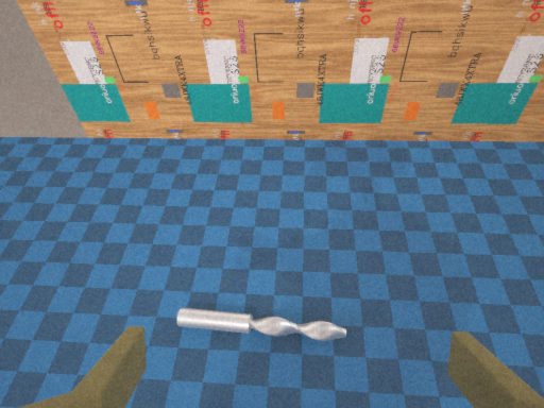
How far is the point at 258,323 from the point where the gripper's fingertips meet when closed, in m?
0.116

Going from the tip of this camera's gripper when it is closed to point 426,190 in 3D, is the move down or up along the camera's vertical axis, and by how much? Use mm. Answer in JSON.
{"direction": "up", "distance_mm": 56}

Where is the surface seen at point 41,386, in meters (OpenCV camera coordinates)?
(-0.133, 0.105, 0.215)

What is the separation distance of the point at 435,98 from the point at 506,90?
0.118 m

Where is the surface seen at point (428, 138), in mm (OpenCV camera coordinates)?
(312, -130, 741)

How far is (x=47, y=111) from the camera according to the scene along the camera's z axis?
181.7 cm

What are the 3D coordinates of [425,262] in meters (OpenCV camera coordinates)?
(0.106, 0.041, 0.257)

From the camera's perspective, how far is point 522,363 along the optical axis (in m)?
0.212

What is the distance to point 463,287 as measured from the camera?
24.4 centimetres

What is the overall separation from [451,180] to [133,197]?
0.866 ft

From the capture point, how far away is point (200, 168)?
1.081 feet

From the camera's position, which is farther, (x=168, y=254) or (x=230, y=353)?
(x=168, y=254)

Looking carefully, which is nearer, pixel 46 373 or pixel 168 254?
pixel 46 373

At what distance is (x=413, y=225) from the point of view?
0.278 metres

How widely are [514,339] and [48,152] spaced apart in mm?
402

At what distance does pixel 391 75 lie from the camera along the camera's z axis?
64.5 centimetres

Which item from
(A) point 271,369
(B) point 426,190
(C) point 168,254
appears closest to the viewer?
(A) point 271,369

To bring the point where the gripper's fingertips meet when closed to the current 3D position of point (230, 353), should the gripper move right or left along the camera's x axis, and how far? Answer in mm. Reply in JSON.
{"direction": "left", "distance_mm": 33}

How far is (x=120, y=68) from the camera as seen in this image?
66.9 centimetres

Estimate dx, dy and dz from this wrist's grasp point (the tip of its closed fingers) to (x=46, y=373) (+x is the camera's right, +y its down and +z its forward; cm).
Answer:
(-14.1, 5.5, 10.6)

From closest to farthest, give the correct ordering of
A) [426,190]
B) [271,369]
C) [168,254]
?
1. [271,369]
2. [168,254]
3. [426,190]

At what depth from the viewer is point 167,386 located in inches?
8.35

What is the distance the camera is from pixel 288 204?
0.298 metres

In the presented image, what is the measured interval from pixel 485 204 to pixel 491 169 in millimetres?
43

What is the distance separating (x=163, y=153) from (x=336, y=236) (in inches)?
7.04

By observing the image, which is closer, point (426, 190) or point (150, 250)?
point (150, 250)

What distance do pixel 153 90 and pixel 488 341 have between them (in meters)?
0.663
